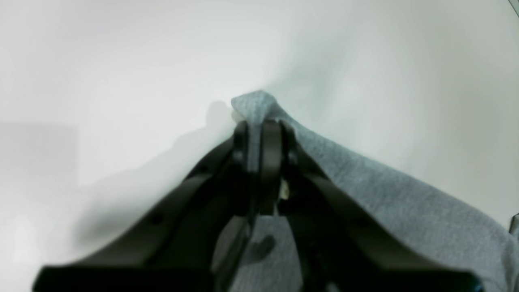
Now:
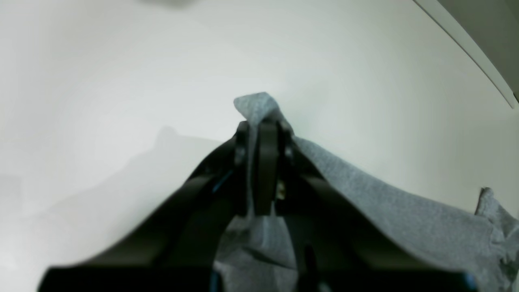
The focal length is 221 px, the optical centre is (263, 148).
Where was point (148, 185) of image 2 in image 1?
[65, 186]
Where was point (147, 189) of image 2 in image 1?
[64, 193]
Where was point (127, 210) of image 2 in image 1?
[37, 223]
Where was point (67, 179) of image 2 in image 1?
out of view
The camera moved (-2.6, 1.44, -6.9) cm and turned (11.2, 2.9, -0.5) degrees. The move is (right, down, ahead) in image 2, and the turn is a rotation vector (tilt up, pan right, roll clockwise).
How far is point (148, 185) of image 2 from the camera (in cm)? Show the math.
In image 1: (65, 186)
Lens distortion: small
With the camera's turn undone = (65, 186) rotated by (-11.2, -2.9, 0.5) degrees = (31, 234)
Disparity in x = 31 - 148 = -117 px
Pixels from centre = 31 - 263 = -232 px
Depth = (focal length * move right - pixels from centre * move ahead) / disparity = (221 * (-2.6) - (-232) * (-6.9)) / (-117) = (-574.6 - 1600.8) / (-117) = -2175.4 / (-117) = 18.6 cm
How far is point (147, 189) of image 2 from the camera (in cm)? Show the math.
In image 1: (64, 193)
Lens distortion: small
With the camera's turn undone = (64, 193) rotated by (-11.2, -2.9, 0.5) degrees = (28, 242)
Disparity in x = 28 - 147 = -119 px
Pixels from centre = 28 - 263 = -235 px
Depth = (focal length * move right - pixels from centre * move ahead) / disparity = (221 * (-2.6) - (-235) * (-6.9)) / (-119) = (-574.6 - 1621.5) / (-119) = -2196.1 / (-119) = 18.5 cm
